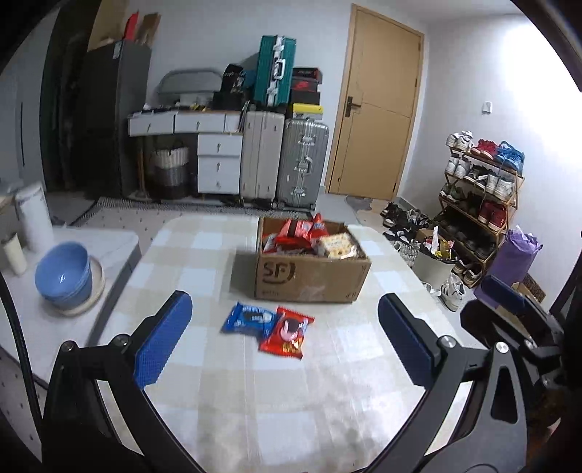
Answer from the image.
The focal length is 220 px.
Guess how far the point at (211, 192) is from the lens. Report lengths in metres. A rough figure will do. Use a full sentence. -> In camera coordinates, the point at (211, 192) has a depth of 1.95 metres.
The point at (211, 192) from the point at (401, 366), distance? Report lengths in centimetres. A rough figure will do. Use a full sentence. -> The direct distance between the point at (211, 192) and the point at (401, 366) works out to 195 centimetres.
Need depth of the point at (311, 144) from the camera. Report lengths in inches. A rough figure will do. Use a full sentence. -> The z-distance from the camera to the point at (311, 144) is 71 inches.
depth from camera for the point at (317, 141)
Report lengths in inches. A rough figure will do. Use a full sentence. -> The point at (317, 141) has a depth from the camera of 71 inches.
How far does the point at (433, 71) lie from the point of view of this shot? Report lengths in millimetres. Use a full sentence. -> The point at (433, 71) has a depth from the camera of 1847 millimetres.
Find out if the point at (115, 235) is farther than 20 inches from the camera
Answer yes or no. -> Yes.
